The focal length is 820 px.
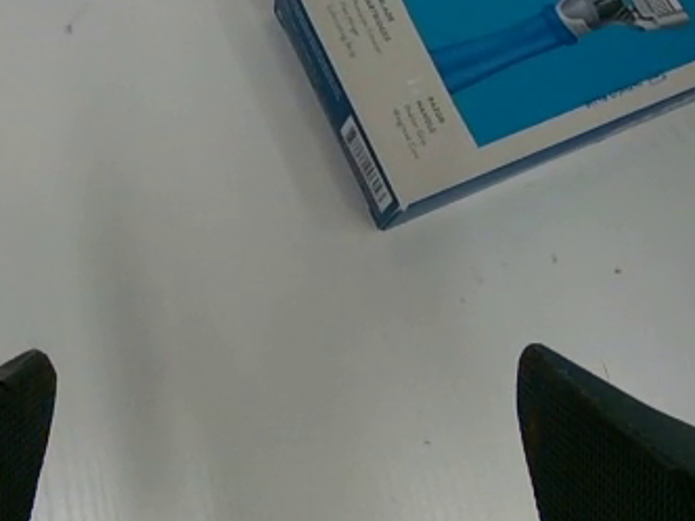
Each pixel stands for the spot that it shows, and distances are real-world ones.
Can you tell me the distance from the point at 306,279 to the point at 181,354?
60 millimetres

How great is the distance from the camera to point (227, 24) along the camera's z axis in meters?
0.357

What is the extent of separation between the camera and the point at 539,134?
33.5 cm

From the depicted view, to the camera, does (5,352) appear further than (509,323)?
No

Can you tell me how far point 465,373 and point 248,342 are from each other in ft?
0.299

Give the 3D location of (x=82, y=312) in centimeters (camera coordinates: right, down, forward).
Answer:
(-10.5, 2.1, 31.8)

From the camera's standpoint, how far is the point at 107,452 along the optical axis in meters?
0.309

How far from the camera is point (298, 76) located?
35.8cm

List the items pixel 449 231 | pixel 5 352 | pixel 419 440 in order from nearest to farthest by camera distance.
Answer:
pixel 5 352
pixel 419 440
pixel 449 231

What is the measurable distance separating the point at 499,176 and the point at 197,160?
12.6 centimetres

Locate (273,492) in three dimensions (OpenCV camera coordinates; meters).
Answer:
(-0.029, 0.091, 0.318)

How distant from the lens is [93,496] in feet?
0.999

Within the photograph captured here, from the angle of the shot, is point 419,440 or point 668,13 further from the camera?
point 668,13

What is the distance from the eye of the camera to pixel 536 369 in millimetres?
141

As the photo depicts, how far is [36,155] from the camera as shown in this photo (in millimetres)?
328

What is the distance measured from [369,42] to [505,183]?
8.9cm

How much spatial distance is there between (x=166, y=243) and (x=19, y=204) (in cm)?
6.1

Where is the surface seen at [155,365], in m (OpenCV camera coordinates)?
(-0.076, 0.041, 0.320)

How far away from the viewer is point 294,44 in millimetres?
355

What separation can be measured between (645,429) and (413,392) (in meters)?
0.236

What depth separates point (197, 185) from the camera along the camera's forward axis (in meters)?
0.339

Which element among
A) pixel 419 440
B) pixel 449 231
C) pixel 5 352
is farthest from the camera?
pixel 449 231
